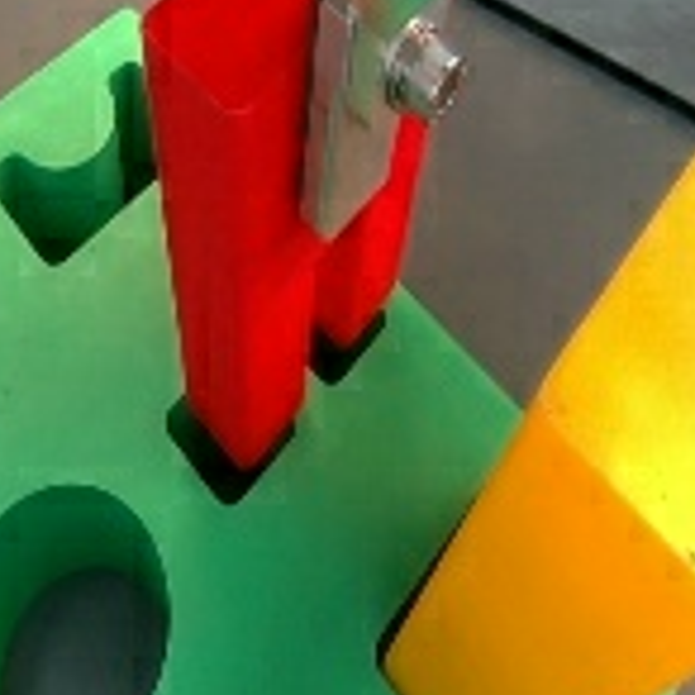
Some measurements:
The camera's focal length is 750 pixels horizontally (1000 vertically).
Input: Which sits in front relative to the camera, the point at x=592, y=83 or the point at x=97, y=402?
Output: For the point at x=592, y=83 versus the point at x=97, y=402, closer to the camera is the point at x=97, y=402.
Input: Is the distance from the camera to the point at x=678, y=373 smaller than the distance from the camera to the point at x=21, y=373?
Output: yes
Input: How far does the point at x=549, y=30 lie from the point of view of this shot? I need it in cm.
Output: From the viewpoint of this photo, the point at x=549, y=30 is 35.2 centimeters away.
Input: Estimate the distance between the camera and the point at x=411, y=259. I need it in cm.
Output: Along the camera's viewing axis, the point at x=411, y=259 is 29.3 centimeters out.
